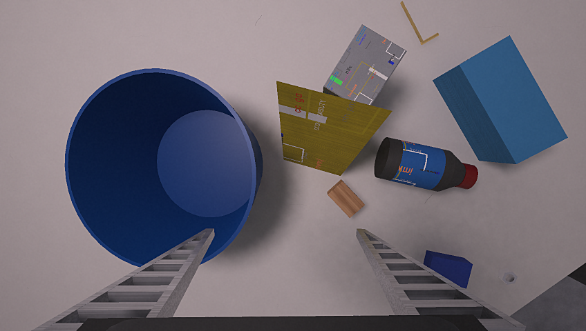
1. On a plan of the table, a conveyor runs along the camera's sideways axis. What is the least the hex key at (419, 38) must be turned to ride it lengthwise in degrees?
61
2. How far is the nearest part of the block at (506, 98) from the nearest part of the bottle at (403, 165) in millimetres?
22
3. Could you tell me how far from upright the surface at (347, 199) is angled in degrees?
90
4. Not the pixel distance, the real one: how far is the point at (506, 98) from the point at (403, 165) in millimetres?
119
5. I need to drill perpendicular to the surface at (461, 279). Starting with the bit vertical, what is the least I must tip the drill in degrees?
0
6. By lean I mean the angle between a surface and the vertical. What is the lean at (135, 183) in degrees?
11
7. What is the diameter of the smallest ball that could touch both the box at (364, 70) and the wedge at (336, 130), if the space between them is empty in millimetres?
5
